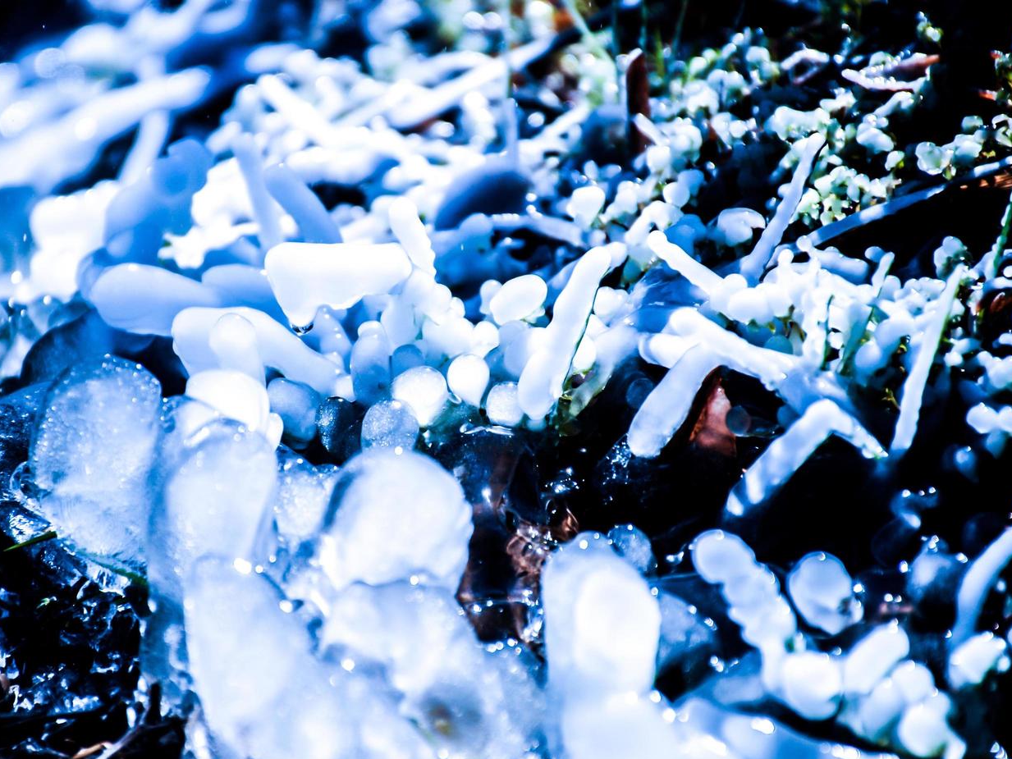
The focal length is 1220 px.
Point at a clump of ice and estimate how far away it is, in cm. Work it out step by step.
Pixel: (98, 455)
Opposite edges: (98, 556), (101, 359)
Size in the image = √((101 - 98)² + (556 - 359)²) = 197 px
Actual size ≈ 2.8 cm
Depth = focal length · actual size / size in the image = 1220 · 2.8 / 197 = 17.3 cm
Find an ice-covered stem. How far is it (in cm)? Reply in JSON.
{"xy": [74, 137], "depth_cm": 27.7}
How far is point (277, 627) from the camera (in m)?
0.155
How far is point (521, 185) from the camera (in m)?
0.224
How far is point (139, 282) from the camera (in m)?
0.190
